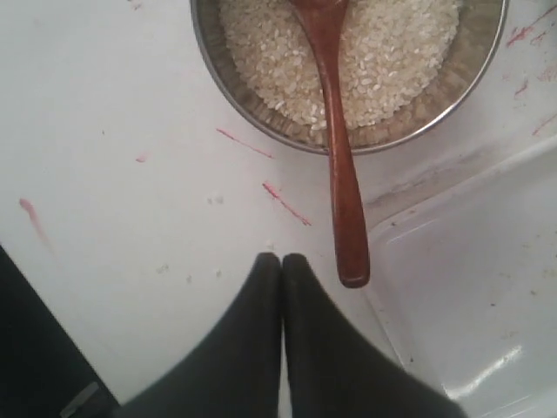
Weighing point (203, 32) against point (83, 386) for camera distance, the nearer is point (203, 32).
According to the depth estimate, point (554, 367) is 302 mm from the camera.
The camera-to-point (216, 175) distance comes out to 268 mm.
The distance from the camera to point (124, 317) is 282 mm.
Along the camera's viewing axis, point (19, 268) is 274 mm out.
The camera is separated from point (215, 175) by 268 mm.
